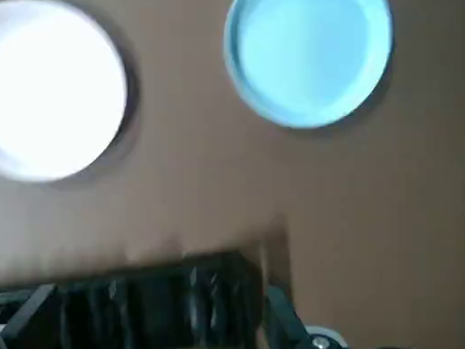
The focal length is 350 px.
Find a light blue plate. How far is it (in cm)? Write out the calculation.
Position in the image: (308, 36)
Opposite edges: (224, 39), (391, 39)
Size in pixels = 391 − 224 = 167 px
True size ≈ 19.0 cm
Distance = focal length × true size / size in pixels = 350 × 19.0 / 167 = 39.8 cm
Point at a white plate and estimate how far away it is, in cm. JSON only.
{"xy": [35, 90], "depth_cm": 37.7}
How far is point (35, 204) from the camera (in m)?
0.40
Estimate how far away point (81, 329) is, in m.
0.41
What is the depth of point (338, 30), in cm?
38.8
